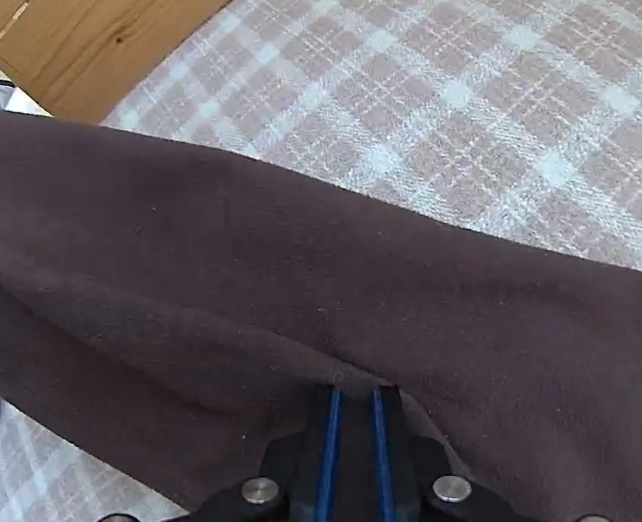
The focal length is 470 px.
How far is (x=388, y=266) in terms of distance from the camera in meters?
0.131

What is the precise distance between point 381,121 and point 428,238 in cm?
9.1

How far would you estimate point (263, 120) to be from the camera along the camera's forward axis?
23.4cm

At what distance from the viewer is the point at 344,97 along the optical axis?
217mm

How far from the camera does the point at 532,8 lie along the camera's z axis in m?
0.191

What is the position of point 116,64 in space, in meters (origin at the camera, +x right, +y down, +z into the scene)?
(-0.137, -0.129, 0.273)

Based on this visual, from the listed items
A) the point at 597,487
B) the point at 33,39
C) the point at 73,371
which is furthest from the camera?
the point at 33,39

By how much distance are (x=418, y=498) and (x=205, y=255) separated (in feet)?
0.312

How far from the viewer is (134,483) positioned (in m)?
0.196

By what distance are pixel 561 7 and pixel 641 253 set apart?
0.425 ft

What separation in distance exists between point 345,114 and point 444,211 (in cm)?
7.1

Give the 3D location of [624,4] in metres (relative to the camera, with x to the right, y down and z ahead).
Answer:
(0.145, -0.128, 0.171)

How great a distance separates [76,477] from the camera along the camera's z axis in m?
0.214

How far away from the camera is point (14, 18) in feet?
0.703

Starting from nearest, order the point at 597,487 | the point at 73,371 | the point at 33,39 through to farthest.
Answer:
the point at 597,487 → the point at 73,371 → the point at 33,39

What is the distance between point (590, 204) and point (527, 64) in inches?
2.86

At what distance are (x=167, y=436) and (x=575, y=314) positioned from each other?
12.8cm

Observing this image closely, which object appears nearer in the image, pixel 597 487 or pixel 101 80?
pixel 597 487

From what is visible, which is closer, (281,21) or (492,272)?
(492,272)

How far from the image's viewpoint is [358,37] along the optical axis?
228 millimetres

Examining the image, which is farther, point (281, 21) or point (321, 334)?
point (281, 21)

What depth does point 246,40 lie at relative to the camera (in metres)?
0.264

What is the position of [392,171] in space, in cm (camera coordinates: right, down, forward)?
(2.9, -3.7, 19.3)
